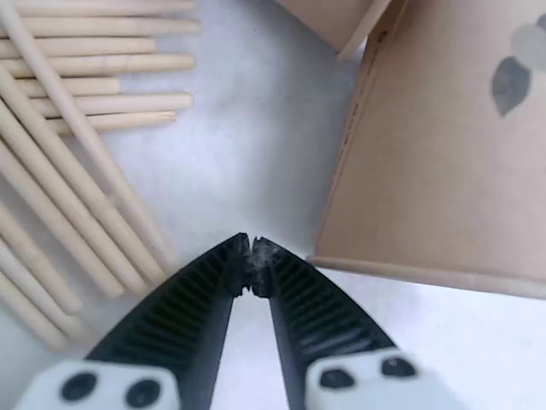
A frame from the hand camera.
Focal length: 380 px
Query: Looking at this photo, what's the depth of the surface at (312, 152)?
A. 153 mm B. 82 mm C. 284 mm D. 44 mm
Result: A.
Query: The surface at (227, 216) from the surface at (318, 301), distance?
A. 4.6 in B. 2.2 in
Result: B.
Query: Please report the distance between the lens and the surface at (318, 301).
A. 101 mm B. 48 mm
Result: A.
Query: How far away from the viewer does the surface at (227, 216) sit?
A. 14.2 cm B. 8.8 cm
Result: A.
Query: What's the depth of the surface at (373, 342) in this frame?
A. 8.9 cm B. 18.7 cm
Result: A.
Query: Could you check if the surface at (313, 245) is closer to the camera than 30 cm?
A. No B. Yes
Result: B.
